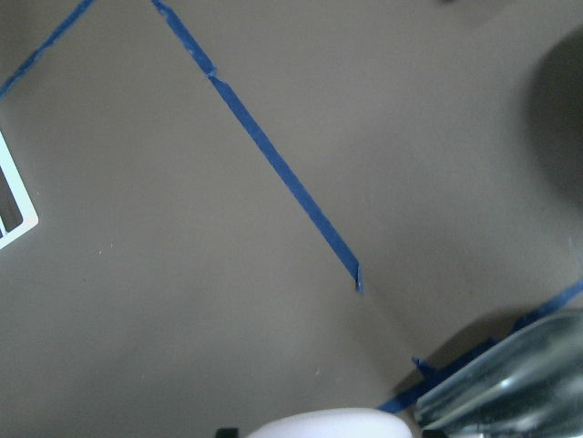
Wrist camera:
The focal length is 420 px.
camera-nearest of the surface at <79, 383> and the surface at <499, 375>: surface at <499, 375>
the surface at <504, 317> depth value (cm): 27.0
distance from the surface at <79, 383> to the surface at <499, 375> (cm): 32.5
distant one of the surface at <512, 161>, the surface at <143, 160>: surface at <143, 160>
